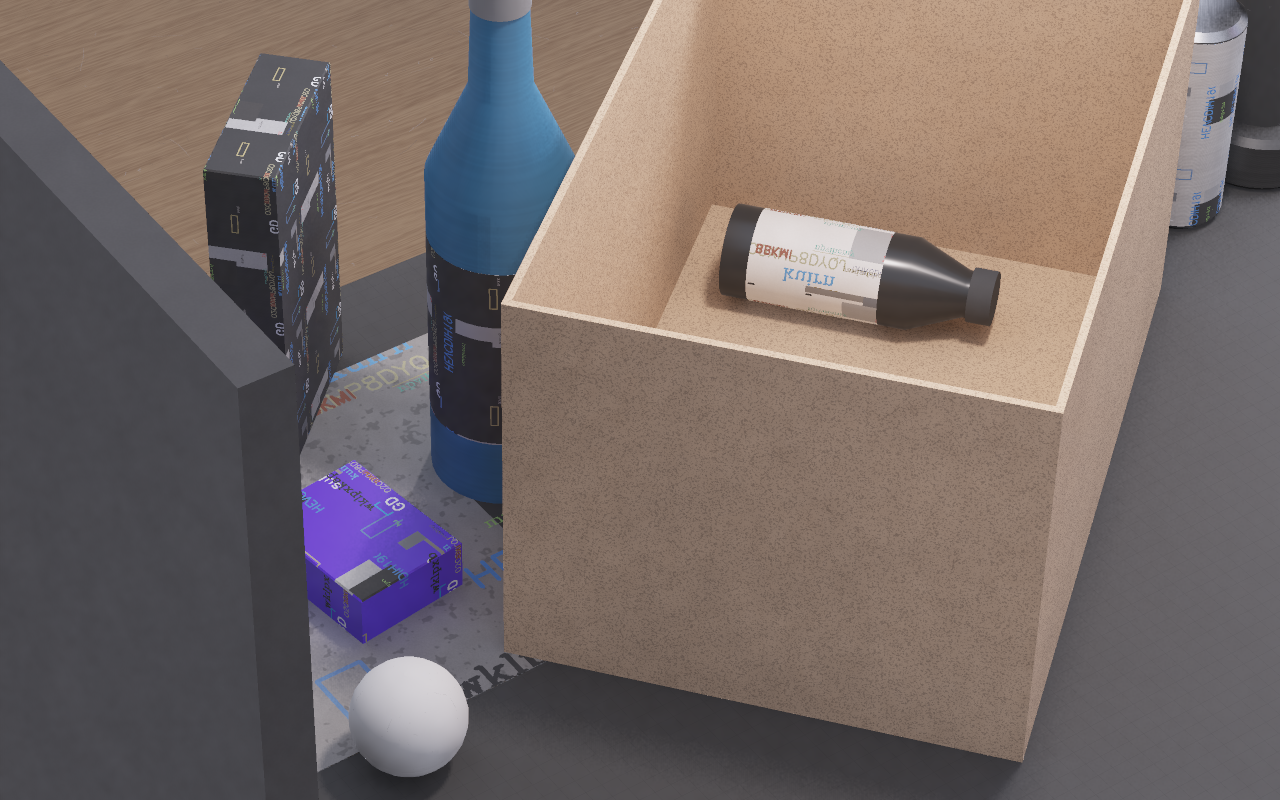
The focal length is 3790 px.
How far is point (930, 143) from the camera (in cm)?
206.8
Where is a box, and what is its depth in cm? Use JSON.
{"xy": [373, 553], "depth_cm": 187.3}
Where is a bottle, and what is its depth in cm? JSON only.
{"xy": [850, 271], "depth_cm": 202.6}
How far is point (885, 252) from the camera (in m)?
2.026
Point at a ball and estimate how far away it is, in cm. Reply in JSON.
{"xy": [408, 717], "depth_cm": 176.0}
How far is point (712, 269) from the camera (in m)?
2.092
